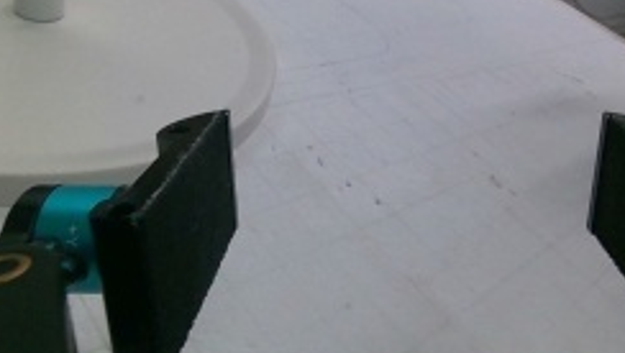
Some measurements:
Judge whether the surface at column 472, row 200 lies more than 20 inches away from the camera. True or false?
False.
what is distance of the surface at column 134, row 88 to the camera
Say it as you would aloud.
Nine inches.
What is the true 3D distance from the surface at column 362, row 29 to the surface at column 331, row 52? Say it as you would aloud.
Two inches.
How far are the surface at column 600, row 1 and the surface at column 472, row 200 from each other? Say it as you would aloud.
One hundred forty inches.
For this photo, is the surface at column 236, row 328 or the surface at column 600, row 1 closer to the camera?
The surface at column 236, row 328.
